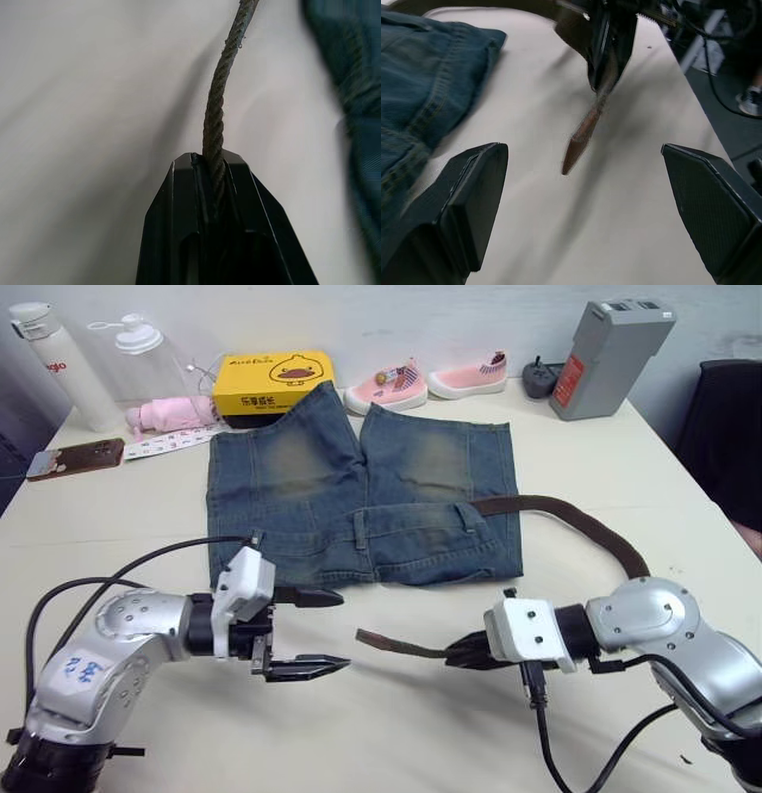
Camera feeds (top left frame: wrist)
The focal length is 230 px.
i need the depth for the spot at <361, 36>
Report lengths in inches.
8.1 inches
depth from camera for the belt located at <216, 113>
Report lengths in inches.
3.3 inches
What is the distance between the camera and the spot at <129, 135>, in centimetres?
12.0 centimetres
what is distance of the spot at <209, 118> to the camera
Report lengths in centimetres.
8.2 centimetres
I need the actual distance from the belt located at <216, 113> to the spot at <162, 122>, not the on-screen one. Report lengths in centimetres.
5.1 centimetres
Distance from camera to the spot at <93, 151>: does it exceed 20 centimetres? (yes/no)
no
